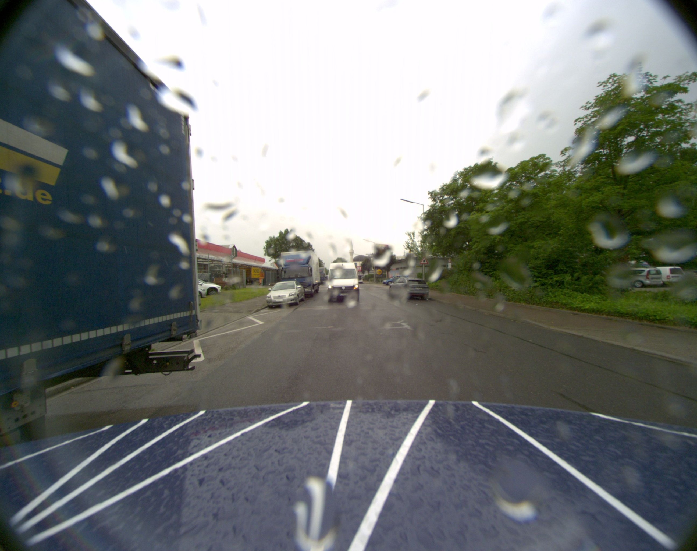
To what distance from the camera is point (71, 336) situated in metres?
1.71

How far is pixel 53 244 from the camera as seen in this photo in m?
1.64

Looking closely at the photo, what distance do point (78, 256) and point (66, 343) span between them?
615 mm

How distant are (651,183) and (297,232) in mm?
44543

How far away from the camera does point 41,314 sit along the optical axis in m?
1.55

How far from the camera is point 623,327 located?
7.25 meters

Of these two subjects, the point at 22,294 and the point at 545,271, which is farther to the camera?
the point at 545,271

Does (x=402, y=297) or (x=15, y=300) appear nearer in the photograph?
(x=15, y=300)

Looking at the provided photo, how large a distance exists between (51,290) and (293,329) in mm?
6485

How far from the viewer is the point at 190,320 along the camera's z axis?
2.74 metres

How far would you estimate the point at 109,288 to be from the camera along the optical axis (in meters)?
2.00

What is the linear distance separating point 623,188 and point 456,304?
320 inches

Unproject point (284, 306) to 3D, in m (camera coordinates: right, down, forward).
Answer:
(-3.53, 1.52, 13.31)

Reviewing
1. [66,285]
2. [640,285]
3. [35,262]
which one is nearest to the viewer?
[35,262]

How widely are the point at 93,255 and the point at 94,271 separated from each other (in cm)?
12

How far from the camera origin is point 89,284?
6.08 ft

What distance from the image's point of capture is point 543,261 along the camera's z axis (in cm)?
1088

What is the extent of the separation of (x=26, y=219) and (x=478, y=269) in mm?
17643

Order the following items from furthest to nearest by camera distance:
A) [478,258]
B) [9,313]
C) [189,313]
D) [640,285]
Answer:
[640,285], [478,258], [189,313], [9,313]

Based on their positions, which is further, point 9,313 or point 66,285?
point 66,285

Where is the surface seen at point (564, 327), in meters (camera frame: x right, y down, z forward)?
(6.80, 1.56, 7.76)

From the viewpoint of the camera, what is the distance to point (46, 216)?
5.27 feet

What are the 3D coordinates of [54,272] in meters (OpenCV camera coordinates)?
(-1.98, -0.04, 1.64)
